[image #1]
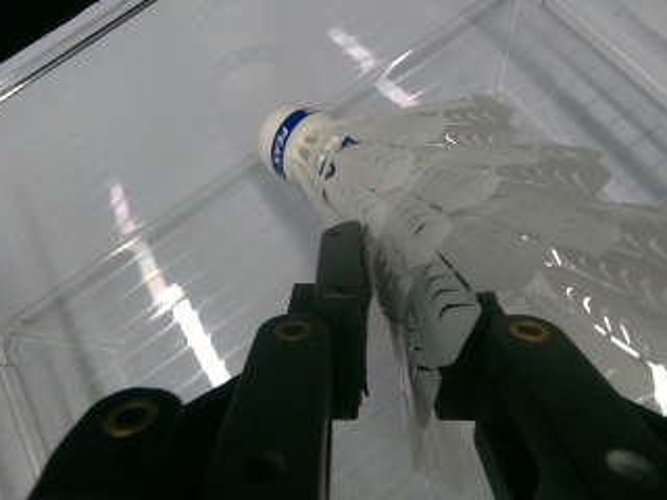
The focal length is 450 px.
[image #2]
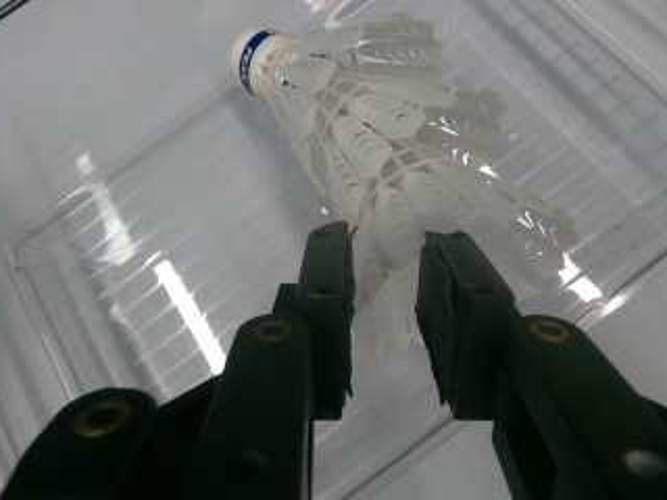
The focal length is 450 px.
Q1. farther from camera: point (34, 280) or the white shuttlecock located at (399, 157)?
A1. point (34, 280)

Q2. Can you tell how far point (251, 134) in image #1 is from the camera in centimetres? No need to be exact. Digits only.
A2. 18

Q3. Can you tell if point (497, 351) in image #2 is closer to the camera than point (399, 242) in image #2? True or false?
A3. true

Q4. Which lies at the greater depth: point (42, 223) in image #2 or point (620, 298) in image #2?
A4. point (42, 223) in image #2

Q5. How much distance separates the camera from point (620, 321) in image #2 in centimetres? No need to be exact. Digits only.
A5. 15

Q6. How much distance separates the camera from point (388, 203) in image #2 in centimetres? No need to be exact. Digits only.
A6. 11

